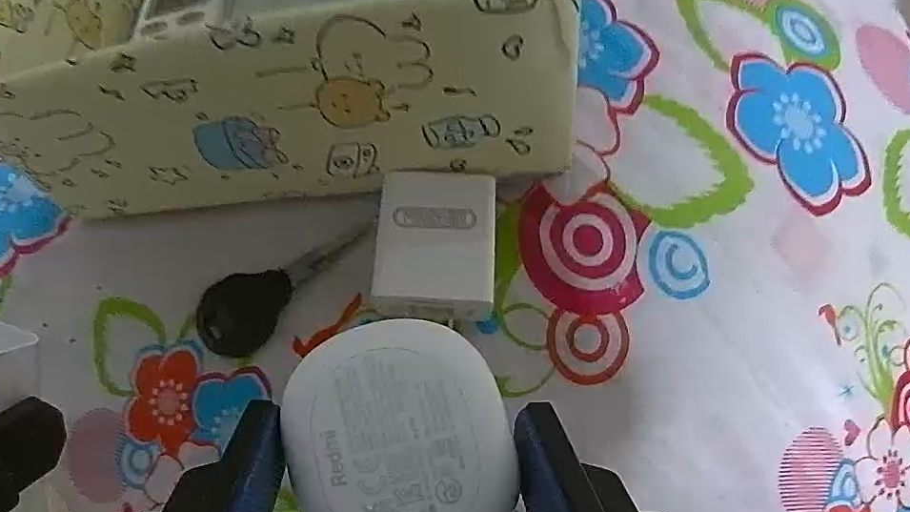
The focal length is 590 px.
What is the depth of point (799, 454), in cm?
17.5
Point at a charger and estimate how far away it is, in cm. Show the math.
Pixel: (433, 268)
Edges: (375, 245), (493, 248)
Apparent size = √((493 - 375)² + (248 - 245)²) = 118 px
True size ≈ 3.8 cm
Depth = focal length × true size / apparent size = 590 × 3.8 / 118 = 19.0 cm
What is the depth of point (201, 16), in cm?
23.0
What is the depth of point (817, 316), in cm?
19.1
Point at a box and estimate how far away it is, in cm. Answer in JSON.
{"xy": [221, 105], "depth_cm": 15.9}
